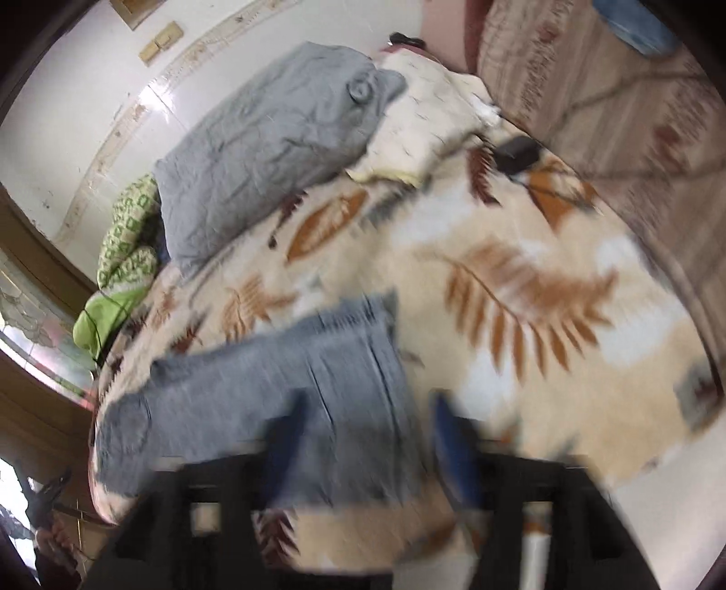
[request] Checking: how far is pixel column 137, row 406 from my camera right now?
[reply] 35.2 cm
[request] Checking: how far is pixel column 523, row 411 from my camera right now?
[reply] 17.4 cm
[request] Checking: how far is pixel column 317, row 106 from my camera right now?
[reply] 37.3 cm
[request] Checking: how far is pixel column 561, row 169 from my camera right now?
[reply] 26.5 cm
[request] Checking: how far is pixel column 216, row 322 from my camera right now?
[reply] 41.6 cm
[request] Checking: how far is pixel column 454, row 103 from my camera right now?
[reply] 35.9 cm
